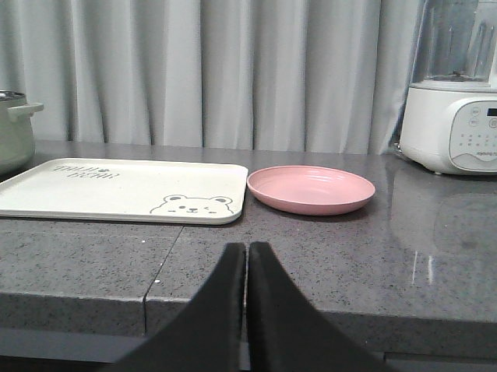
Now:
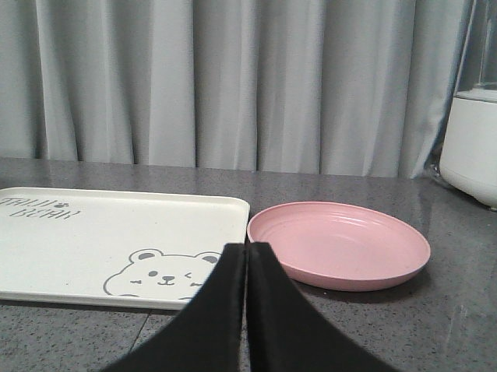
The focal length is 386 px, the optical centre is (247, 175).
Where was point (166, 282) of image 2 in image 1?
[192, 211]
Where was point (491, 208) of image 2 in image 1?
[435, 173]
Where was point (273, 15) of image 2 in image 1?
[266, 22]
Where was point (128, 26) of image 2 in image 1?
[147, 30]
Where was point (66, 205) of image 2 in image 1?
[107, 170]
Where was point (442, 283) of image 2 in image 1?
[383, 213]
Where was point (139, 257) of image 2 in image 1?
[171, 199]
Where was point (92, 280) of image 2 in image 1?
[141, 210]
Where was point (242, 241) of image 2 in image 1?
[243, 189]
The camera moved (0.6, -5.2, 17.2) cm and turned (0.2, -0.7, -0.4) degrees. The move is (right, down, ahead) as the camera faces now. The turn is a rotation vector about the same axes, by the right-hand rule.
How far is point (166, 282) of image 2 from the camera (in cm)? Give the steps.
In image 1: (192, 211)
Lens distortion: small
Corrected for the turn = (192, 211) rotated by (-0.2, 0.7, 0.4) degrees = (197, 212)
Shift in y = 212 - 282 = -70 px
Pixels from centre = 212 - 175 = 37 px
Depth = (focal length * move down - pixels from centre * move ahead) / shift = (386 * (-5.2) - 37 * 17.2) / (-70) = (-2007.2 - 636.4) / (-70) = -2643.6 / (-70) = 37.8 cm
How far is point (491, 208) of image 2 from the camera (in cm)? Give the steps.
In image 1: (435, 173)
Lens distortion: small
Corrected for the turn = (435, 173) rotated by (-0.2, 0.7, 0.4) degrees = (441, 176)
Shift in x = 441 - 491 = -50 px
Pixels from centre = 441 - 247 = 194 px
Depth = (focal length * move right - pixels from centre * move ahead) / shift = (386 * 0.6 - 194 * 17.2) / (-50) = (231.6 - 3336.8) / (-50) = -3105.2 / (-50) = 62.1 cm
